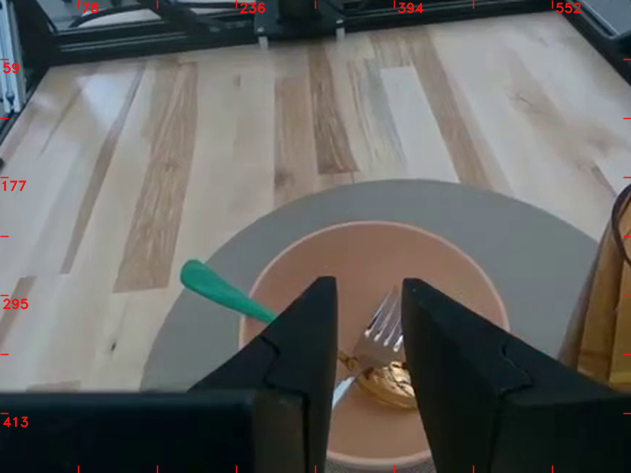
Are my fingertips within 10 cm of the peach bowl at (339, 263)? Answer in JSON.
{"estimate": false}
